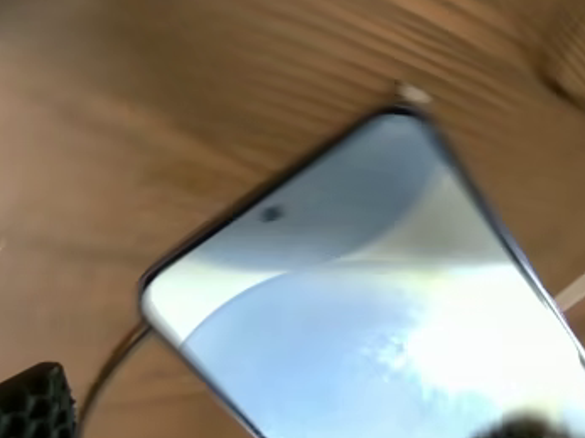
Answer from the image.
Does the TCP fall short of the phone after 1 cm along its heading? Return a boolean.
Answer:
true
